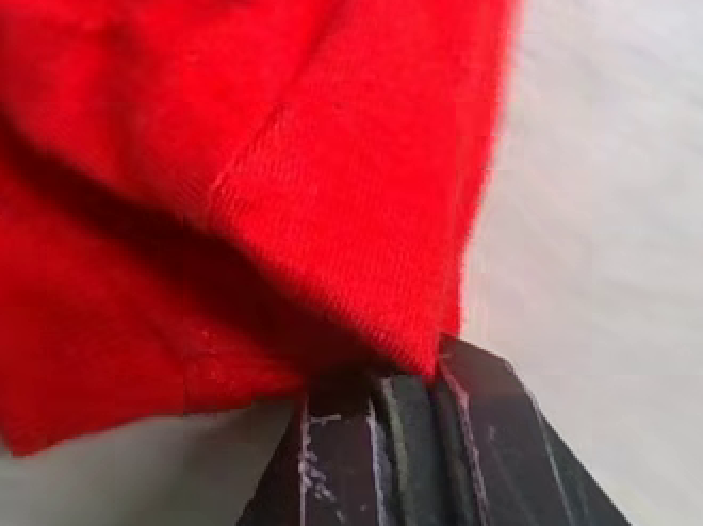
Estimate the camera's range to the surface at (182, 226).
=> 9.4 centimetres.
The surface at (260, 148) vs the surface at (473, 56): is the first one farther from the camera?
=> No.
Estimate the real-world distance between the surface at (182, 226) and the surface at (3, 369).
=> 2.5 centimetres.
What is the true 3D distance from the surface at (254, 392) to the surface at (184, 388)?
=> 0.8 centimetres.
